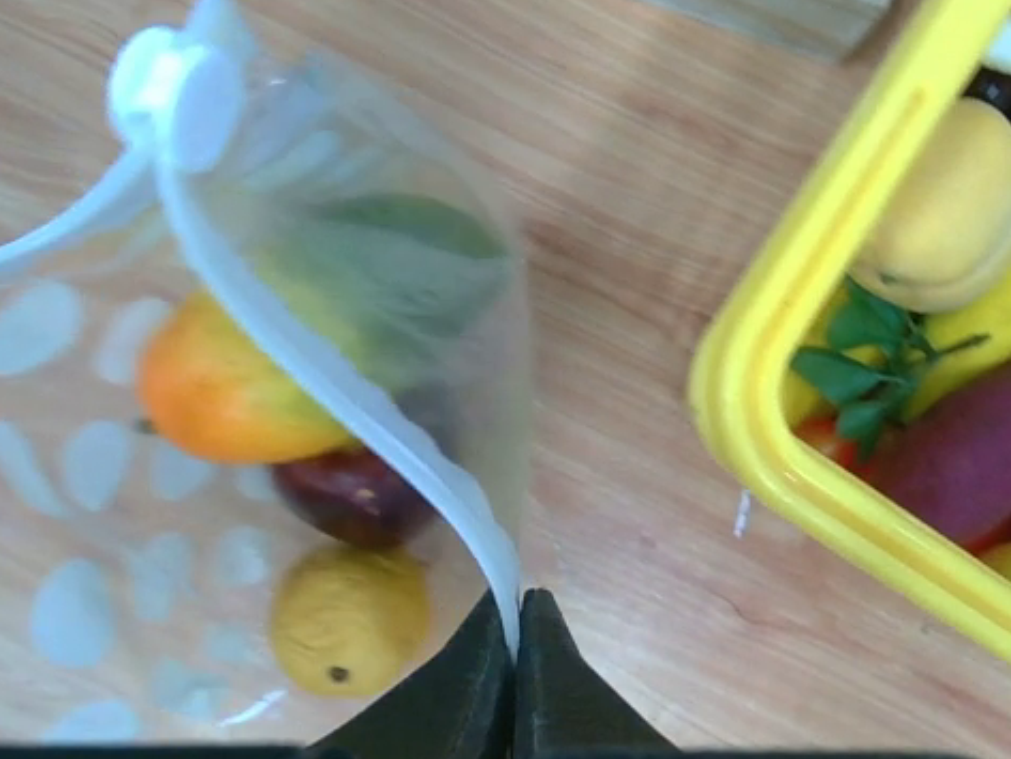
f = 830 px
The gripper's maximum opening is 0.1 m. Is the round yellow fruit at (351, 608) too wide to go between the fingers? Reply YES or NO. NO.
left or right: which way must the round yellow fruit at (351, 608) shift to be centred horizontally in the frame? Right.
